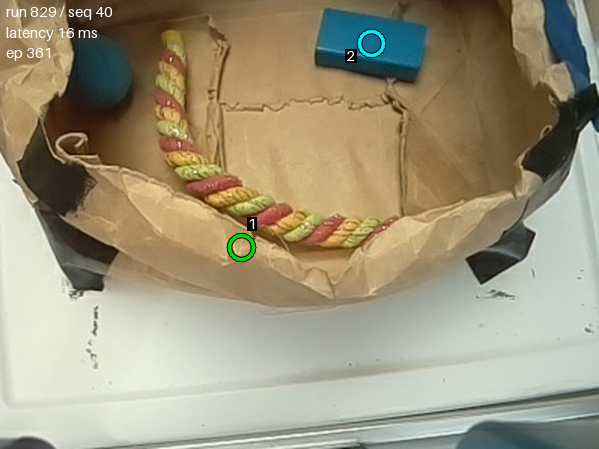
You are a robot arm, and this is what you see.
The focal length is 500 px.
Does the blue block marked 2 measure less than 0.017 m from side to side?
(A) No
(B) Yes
(A) No
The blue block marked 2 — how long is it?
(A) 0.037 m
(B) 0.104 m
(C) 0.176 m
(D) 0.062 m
(D) 0.062 m
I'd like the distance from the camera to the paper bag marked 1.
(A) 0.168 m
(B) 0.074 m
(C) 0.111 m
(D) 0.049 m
(A) 0.168 m
